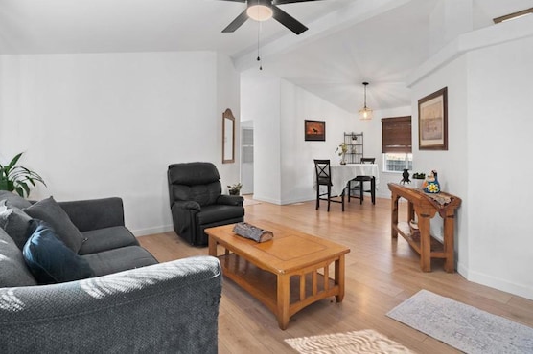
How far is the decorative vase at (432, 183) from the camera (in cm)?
314.0
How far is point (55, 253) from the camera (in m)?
1.298
